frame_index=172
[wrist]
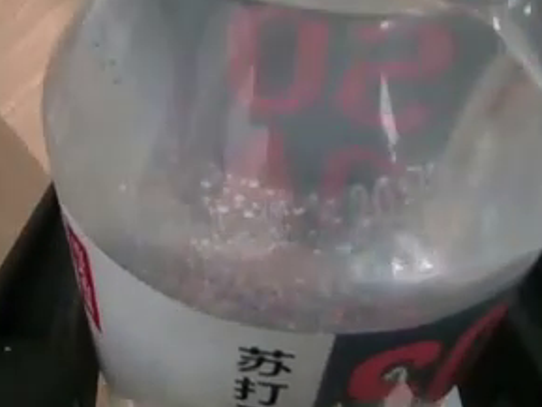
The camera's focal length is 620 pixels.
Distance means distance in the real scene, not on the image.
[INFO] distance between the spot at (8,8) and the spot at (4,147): 0.131 metres
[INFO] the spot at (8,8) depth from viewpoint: 0.499 metres
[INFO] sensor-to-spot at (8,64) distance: 0.521 metres
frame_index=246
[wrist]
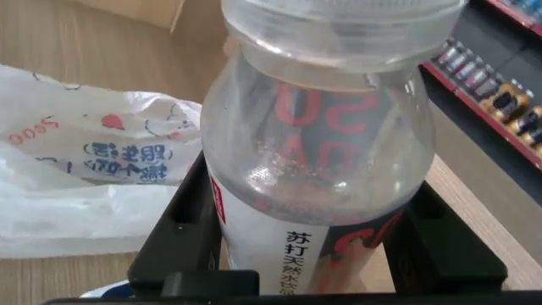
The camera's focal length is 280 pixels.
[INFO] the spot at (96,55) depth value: 0.470 metres
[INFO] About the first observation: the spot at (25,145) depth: 0.568 metres
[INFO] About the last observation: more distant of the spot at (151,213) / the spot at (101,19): the spot at (101,19)
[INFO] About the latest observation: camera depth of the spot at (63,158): 0.307 metres
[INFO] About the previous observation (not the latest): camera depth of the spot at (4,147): 0.556 metres
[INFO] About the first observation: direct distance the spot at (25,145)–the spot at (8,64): 0.083 metres
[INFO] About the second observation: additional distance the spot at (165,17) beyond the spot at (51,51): 0.199 metres
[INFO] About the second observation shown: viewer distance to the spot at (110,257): 0.282 metres
